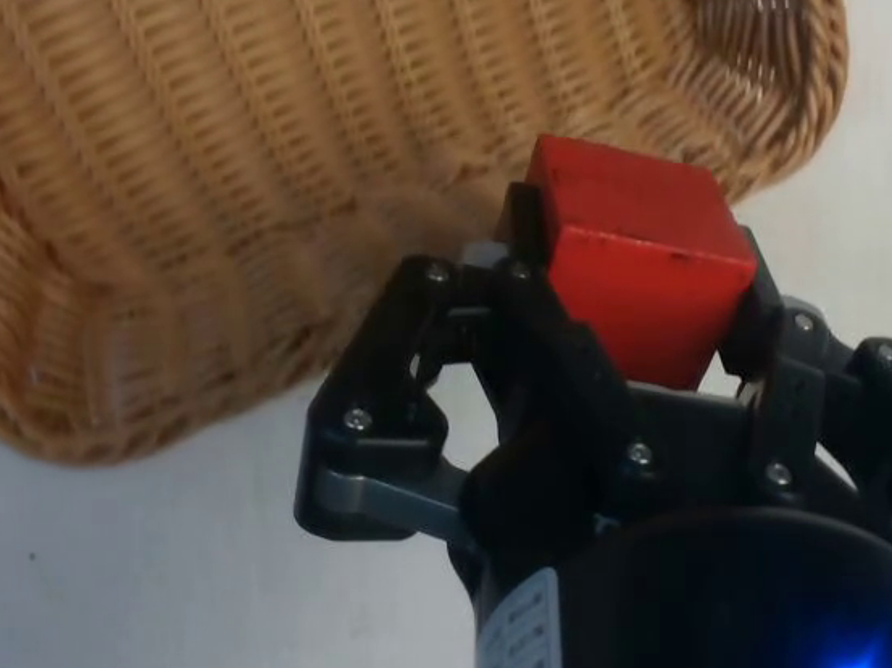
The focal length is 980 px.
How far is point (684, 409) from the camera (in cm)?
16.1
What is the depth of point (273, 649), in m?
0.439
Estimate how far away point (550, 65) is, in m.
0.352
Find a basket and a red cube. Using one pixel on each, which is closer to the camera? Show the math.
Basket: at (184, 176), depth ≈ 33.2 cm
Red cube: at (637, 250), depth ≈ 19.6 cm
Depths: 19.6 < 33.2
Closer to the camera: red cube
